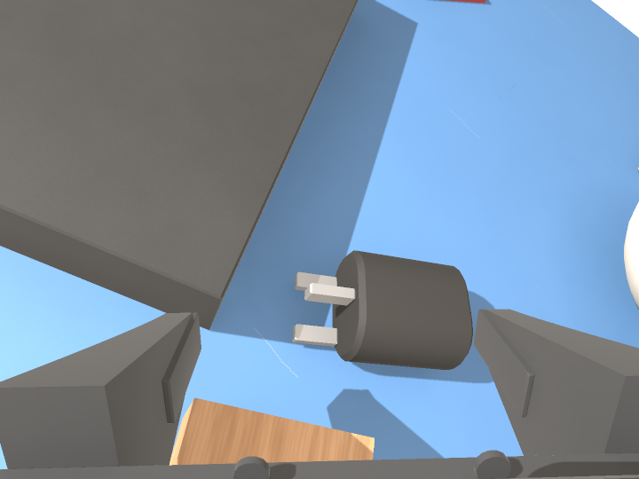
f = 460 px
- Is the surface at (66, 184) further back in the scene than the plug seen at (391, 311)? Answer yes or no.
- No
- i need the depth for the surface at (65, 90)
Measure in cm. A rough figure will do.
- That's 16 cm.
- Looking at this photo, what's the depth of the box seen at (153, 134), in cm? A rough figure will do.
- The camera is 16 cm from the box seen at (153, 134).
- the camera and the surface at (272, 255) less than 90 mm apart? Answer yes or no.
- No
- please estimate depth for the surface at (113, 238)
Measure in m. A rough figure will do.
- 0.14 m, roughly.
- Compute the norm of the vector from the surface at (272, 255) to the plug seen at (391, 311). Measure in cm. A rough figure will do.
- Looks like 6 cm.
